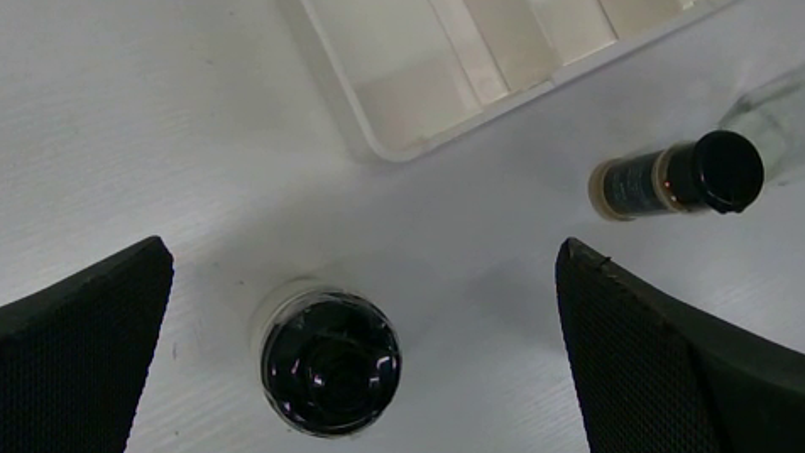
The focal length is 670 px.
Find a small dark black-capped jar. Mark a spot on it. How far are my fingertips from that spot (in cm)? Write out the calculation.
Where the fingertips would meet: pixel (358, 248), depth: about 14.9 cm
Small dark black-capped jar: pixel (714, 174), depth: about 32.3 cm
Ahead = object depth - fingertip depth = 32.3 - 14.9 = 17.4 cm
Right of the fingertips: about 16.7 cm
Down from the fingertips: about -1.6 cm
Distance = sqrt(ahead^2 + right^2 + down^2) = sqrt(17.4^2 + 16.7^2 + (-1.6)^2) = 24.2 cm
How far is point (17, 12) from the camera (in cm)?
35.9
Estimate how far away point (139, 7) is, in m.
0.374
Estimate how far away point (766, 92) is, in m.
0.461
